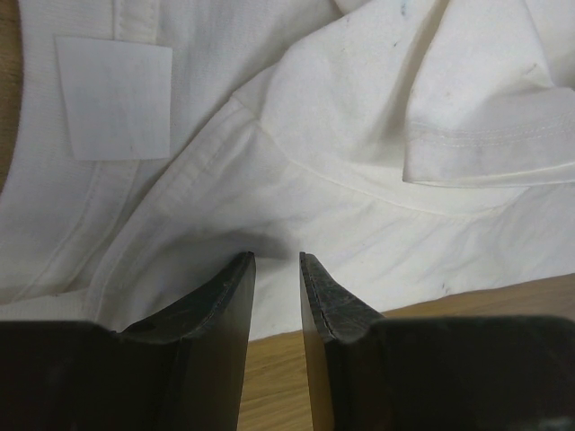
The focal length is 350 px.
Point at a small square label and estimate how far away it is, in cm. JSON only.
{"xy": [117, 83], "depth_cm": 9.3}
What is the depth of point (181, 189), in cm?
11.4
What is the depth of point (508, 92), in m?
0.149
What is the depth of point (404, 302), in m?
0.238
